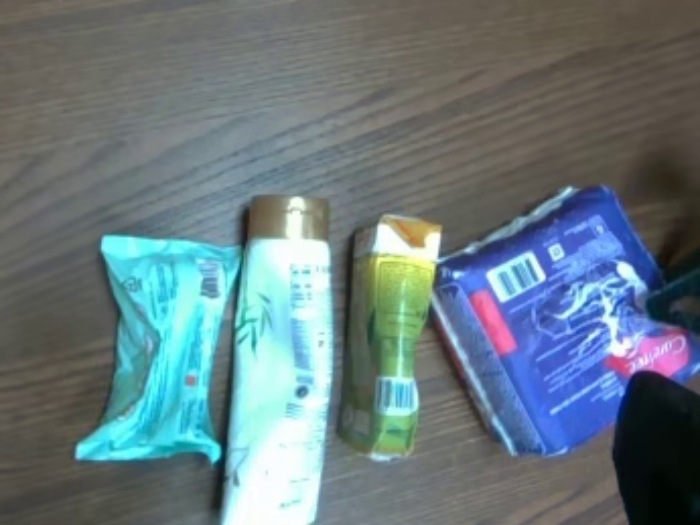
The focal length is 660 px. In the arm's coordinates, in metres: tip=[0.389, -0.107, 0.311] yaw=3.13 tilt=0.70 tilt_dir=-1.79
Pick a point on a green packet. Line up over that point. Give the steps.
Green packet: pixel (169, 274)
Where the gripper would land: (174, 346)
Gap right in the image ≈ -0.003 m
Gap up in the image ≈ 0.041 m
Image right, in the arm's axes = (cos(yaw), sin(yaw)) = (cos(3.13), sin(3.13)) = (-1.000, 0.012)
Image up, in the arm's axes = (-sin(yaw), cos(yaw)) = (-0.012, -1.000)
Move = gap right × image right + gap up × image up = -0.003 × (-1.000, 0.012) + 0.041 × (-0.012, -1.000) = (0.003, -0.041) m
New position = tip + move = (0.389, -0.107) + (0.003, -0.041) = (0.392, -0.148) m
Distance to move = √(0.003² + (-0.041)²) = 0.041 m
Already lined up (within 0.02 m)? 0.041 ≥ 0.02, so no
